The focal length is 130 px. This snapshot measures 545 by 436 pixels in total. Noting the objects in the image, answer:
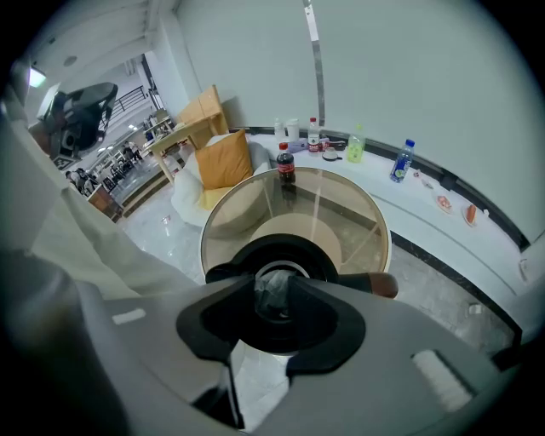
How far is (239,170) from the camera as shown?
856 mm

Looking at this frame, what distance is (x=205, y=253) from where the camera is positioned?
366 mm

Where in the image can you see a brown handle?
[386,284]

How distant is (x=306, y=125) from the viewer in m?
0.788

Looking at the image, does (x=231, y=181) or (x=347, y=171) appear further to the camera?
(x=231, y=181)

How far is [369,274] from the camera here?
0.270 feet

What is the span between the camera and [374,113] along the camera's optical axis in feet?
1.472

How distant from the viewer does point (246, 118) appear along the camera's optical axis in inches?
44.97

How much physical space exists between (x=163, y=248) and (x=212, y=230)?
4.415ft

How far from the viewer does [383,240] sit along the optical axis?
282 millimetres

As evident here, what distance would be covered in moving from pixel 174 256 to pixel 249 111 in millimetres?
1641

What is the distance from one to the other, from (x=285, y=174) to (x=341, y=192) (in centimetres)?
22.0

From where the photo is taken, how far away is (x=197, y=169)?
39.31 inches

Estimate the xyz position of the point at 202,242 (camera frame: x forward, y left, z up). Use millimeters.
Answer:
(383, 226, -93)

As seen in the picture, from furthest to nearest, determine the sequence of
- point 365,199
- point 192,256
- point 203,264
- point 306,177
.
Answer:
point 192,256, point 306,177, point 365,199, point 203,264

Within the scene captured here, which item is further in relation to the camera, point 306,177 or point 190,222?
point 190,222

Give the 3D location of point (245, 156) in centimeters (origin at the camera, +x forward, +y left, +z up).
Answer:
(82.5, 17.9, 39.0)

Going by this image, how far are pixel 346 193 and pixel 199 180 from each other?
1102mm
